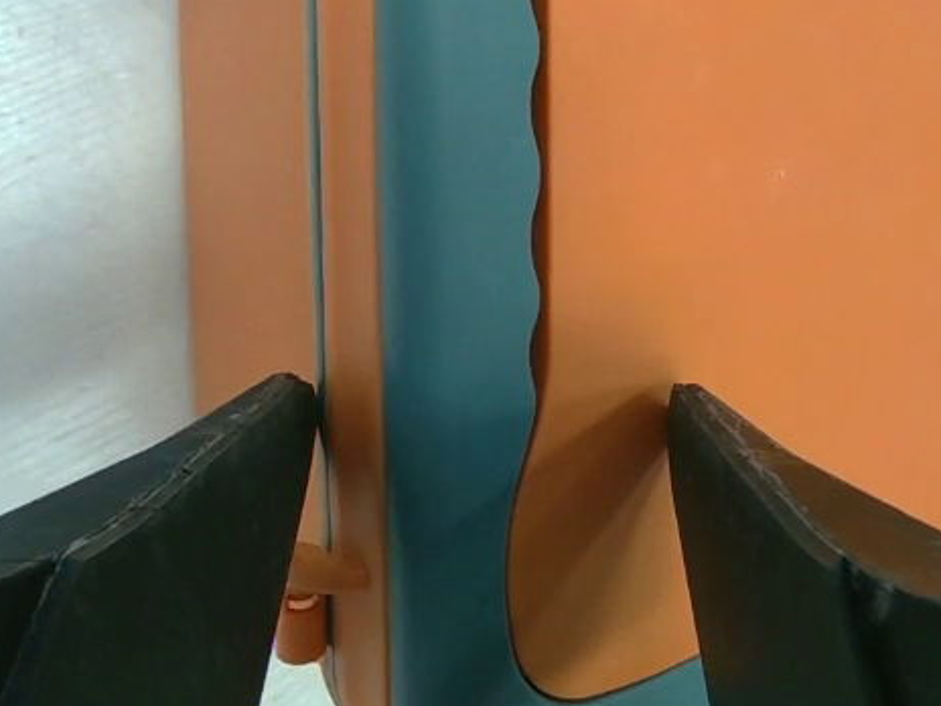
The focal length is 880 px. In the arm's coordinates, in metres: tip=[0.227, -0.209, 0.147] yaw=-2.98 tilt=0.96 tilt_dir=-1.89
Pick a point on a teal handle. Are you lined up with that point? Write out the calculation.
Teal handle: at (453, 203)
Where the gripper would land, going straight down: (486, 397)
Offset right in the picture: about -0.016 m
Offset up in the picture: about 0.032 m
Picture right, in the arm's axes = (cos(yaw), sin(yaw)) = (cos(-2.98), sin(-2.98)) = (-0.987, -0.161)
Picture up, in the arm's axes = (-sin(yaw), cos(yaw)) = (0.161, -0.987)
Move = offset right * picture right + offset up * picture up = -0.016 * (-0.987, -0.161) + 0.032 * (0.161, -0.987) = (0.021, -0.029) m
Target = tip + move = (0.227, -0.209) + (0.021, -0.029) = (0.248, -0.238) m
Distance to move = sqrt(0.021^2 + (-0.029)^2) = 0.036 m
Lined up (within 0.02 m)? 0.036 >= 0.02, so no
